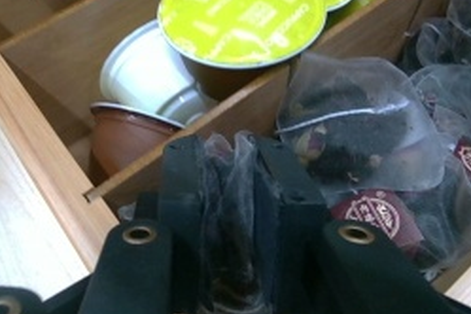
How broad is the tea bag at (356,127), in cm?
4.5 cm
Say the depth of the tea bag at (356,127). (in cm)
12.7 cm
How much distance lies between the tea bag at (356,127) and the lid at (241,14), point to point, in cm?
5.0 cm
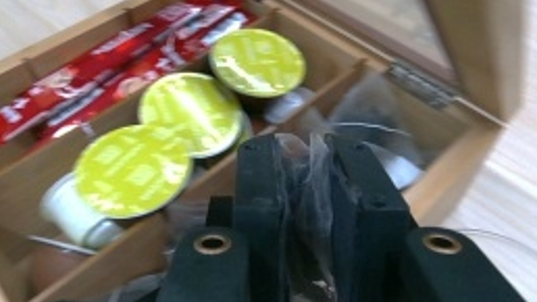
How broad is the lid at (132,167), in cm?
5.0 cm
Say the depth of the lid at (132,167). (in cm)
20.2 cm
